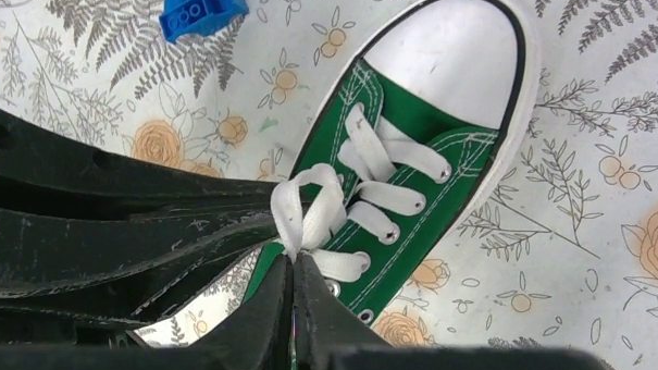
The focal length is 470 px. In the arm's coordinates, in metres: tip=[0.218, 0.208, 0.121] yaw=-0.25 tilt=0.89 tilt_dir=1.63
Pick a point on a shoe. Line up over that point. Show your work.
Shoe: at (409, 149)
Going straight down, the gripper lands at: (340, 244)
Error right in the picture: about 0.027 m
Error up in the picture: about 0.040 m
Picture right, in the arm's axes = (cos(yaw), sin(yaw)) = (cos(-0.25), sin(-0.25)) = (0.969, -0.247)
Picture up, in the arm's axes = (-sin(yaw), cos(yaw)) = (0.247, 0.969)
Move = error right * picture right + error up * picture up = 0.027 * (0.969, -0.247) + 0.040 * (0.247, 0.969) = (0.036, 0.032) m
Goal = tip + move = (0.218, 0.208) + (0.036, 0.032) = (0.254, 0.240) m
Length of the move = sqrt(0.036^2 + 0.032^2) = 0.048 m
Lined up before moving (within 0.02 m)? 0.048 >= 0.02, so no
